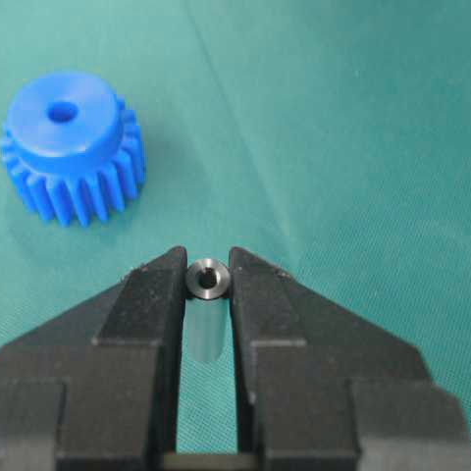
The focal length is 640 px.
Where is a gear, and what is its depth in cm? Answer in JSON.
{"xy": [70, 142], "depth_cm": 27.3}
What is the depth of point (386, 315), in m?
0.276
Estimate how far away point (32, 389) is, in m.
0.081
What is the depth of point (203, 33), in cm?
37.1
